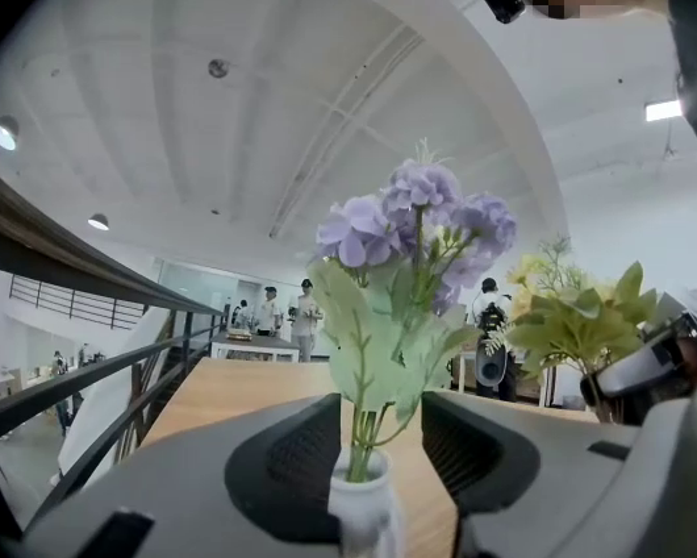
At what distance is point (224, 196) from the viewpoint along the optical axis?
13.348 feet

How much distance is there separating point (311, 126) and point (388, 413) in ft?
10.32

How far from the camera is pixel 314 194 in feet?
12.37

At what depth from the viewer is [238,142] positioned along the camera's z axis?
269.3 cm

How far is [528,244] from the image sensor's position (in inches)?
96.07

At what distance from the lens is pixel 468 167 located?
2.37m

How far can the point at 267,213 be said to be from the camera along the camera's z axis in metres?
4.57

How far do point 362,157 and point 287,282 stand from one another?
3.80 m

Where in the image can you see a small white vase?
(362, 509)

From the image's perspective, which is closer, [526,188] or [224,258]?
[526,188]

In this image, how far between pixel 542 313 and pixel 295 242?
5.90 meters

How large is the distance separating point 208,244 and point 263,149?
10.383 feet

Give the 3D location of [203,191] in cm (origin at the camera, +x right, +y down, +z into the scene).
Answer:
(-327.4, -199.4, 389.4)

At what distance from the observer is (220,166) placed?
3194 mm

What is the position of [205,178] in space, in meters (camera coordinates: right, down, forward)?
(-2.918, -2.071, 3.489)

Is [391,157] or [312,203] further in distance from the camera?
[312,203]

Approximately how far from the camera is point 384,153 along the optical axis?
2.61 metres

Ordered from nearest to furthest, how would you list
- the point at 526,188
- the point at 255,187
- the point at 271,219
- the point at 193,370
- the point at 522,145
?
1. the point at 193,370
2. the point at 522,145
3. the point at 526,188
4. the point at 255,187
5. the point at 271,219
